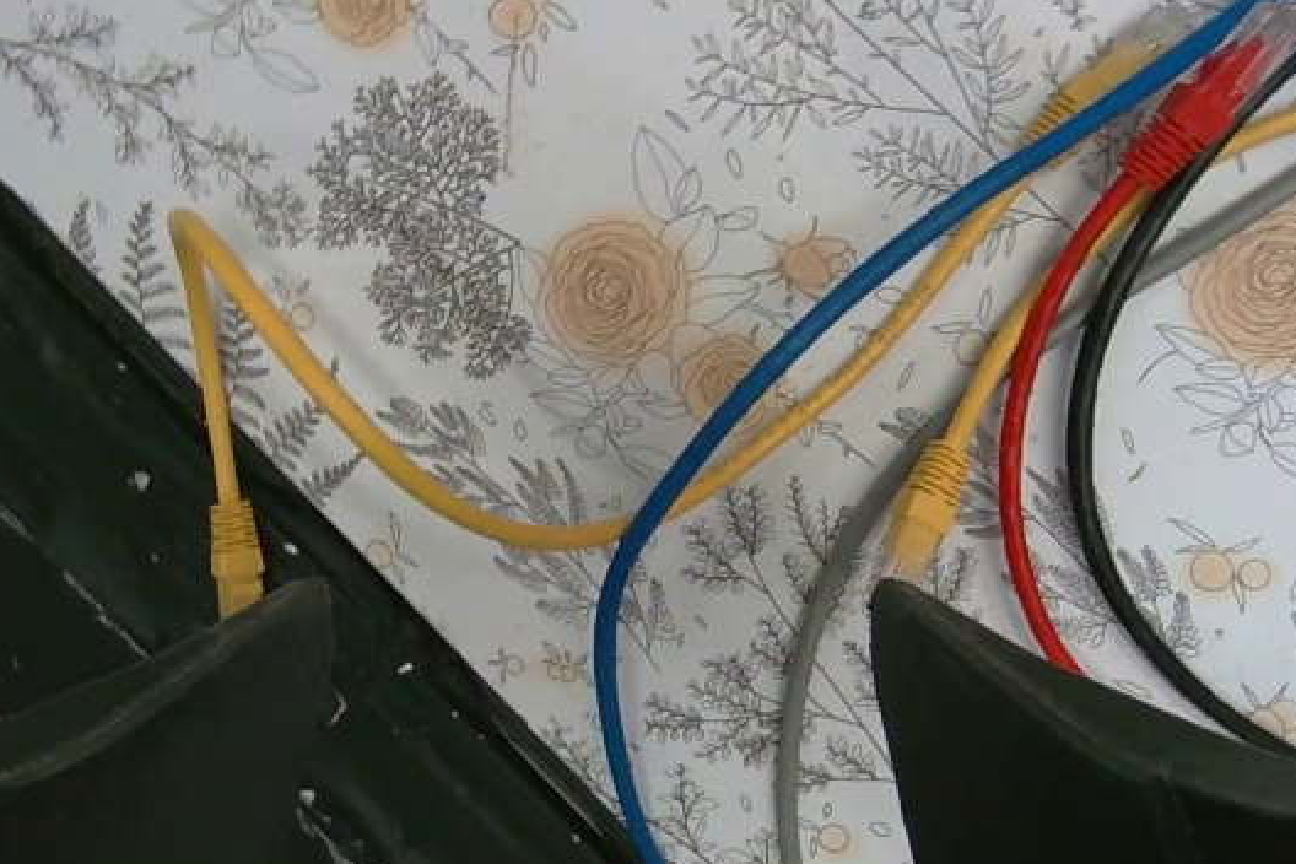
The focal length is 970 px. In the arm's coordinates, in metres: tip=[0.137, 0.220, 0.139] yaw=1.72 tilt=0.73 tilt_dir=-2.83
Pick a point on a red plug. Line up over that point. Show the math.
Red plug: at (1199, 111)
Where the gripper would land: (652, 504)
Gap right in the picture ≈ 0.122 m
Gap up in the picture ≈ 0.092 m
Picture right, in the arm's axes = (cos(yaw), sin(yaw)) = (cos(1.72), sin(1.72)) = (-0.149, 0.989)
Picture up, in the arm's axes = (-sin(yaw), cos(yaw)) = (-0.989, -0.149)
Move = gap right × picture right + gap up × picture up = 0.122 × (-0.149, 0.989) + 0.092 × (-0.989, -0.149) = (-0.109, 0.107) m
Goal = tip + move = (0.137, 0.220) + (-0.109, 0.107) = (0.028, 0.327) m
Distance to move = √((-0.109)² + 0.107²) = 0.153 m
Lined up to begin with (within 0.02 m)? 0.153 ≥ 0.02, so no
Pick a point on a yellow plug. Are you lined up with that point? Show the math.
Yellow plug: at (239, 553)
Where the gripper would land: (652, 504)
Gap right in the picture ≈ -0.126 m
Gap up in the picture ≈ -0.024 m
Picture right, in the arm's axes = (cos(yaw), sin(yaw)) = (cos(1.72), sin(1.72)) = (-0.149, 0.989)
Picture up, in the arm's axes = (-sin(yaw), cos(yaw)) = (-0.989, -0.149)
Move = gap right × picture right + gap up × picture up = -0.126 × (-0.149, 0.989) + (-0.024) × (-0.989, -0.149) = (0.043, -0.121) m
Goal = tip + move = (0.137, 0.220) + (0.043, -0.121) = (0.180, 0.099) m
Distance to move = √(0.043² + (-0.121)²) = 0.128 m
Lined up (within 0.02 m)? 0.128 ≥ 0.02, so no
